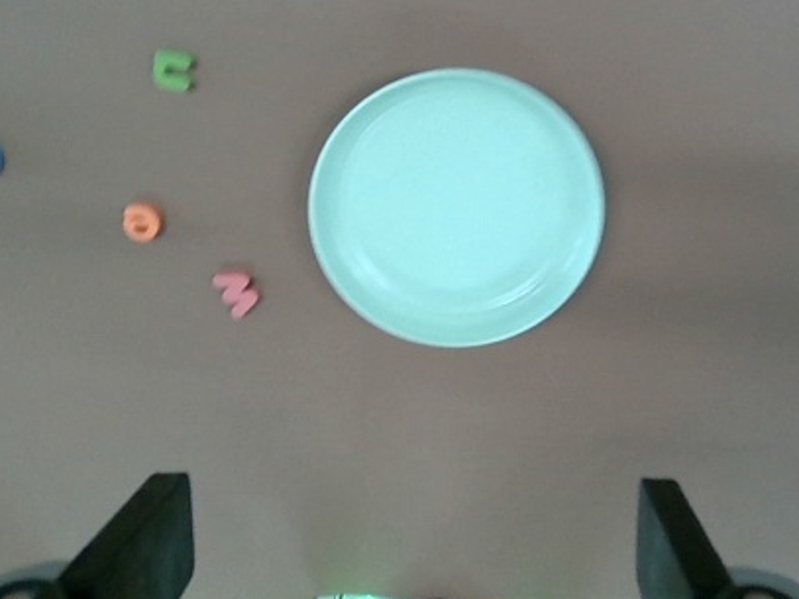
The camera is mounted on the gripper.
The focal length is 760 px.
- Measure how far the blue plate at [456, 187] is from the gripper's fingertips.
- 37.6 cm
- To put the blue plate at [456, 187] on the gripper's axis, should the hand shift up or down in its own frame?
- up
